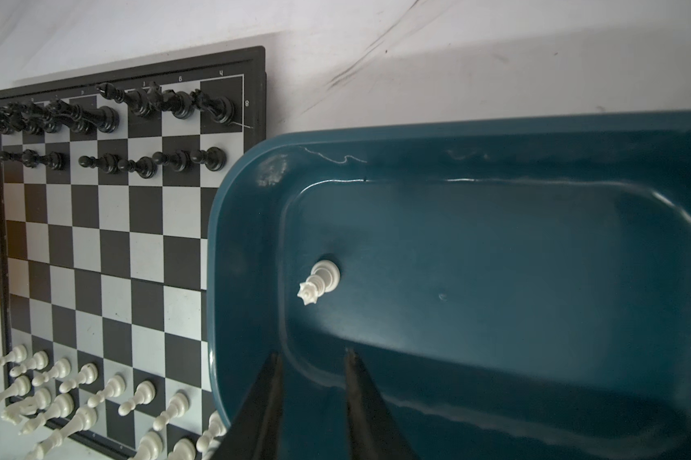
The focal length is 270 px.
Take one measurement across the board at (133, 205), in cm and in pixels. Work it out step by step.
Real size ≈ 28.3 cm
Endpoints: (127, 68), (143, 434)
Apparent size = √((143 − 127)² + (434 − 68)²) = 366 px
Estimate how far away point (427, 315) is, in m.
0.169
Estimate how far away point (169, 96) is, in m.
0.183
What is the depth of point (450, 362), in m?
0.166
